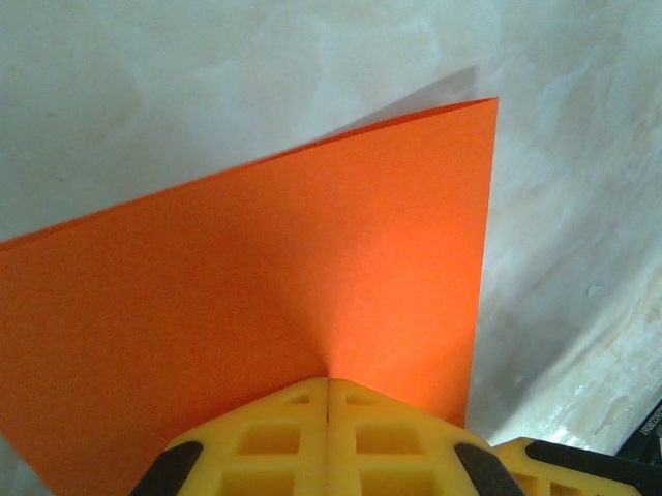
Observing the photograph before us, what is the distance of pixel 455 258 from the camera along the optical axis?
102 millimetres

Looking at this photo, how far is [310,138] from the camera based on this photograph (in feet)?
0.227

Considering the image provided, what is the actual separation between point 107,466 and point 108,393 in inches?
0.60

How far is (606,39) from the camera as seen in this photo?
111mm

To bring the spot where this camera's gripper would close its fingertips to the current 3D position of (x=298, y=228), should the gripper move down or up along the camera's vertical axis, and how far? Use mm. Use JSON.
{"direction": "up", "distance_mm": 38}

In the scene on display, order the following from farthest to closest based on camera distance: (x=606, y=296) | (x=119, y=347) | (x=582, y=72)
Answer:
1. (x=606, y=296)
2. (x=582, y=72)
3. (x=119, y=347)

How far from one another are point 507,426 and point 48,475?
16.7cm

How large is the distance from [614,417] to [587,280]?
0.639 ft

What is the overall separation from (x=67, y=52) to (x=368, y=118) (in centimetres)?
4.7

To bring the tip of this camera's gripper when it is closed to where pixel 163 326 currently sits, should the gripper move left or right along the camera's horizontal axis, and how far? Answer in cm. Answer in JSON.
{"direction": "left", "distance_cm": 2.6}

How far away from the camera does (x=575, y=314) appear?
0.564 feet

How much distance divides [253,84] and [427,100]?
3.8 cm

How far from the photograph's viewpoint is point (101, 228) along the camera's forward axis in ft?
0.179

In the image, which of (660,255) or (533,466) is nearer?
(533,466)

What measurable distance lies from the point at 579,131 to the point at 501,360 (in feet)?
0.260

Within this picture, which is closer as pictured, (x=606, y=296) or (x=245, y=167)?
(x=245, y=167)

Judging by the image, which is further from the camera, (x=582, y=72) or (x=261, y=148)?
(x=582, y=72)

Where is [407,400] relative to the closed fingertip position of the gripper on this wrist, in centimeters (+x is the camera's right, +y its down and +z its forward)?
(2.3, 0.8, 2.1)

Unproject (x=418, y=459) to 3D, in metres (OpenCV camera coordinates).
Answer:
(0.014, 0.031, 0.060)

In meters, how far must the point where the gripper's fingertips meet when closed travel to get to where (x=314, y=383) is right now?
0.009

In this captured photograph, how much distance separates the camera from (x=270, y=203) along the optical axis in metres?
0.067

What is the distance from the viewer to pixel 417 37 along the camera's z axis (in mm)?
75

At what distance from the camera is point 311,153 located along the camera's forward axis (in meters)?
0.068

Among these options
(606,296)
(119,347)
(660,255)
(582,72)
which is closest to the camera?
(119,347)

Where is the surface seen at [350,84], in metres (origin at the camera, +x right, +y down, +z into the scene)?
(0.004, -0.029, 0.070)

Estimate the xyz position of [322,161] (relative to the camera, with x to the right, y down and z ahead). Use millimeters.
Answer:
(0, -15, 70)

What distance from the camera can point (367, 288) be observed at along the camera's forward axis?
3.45 inches
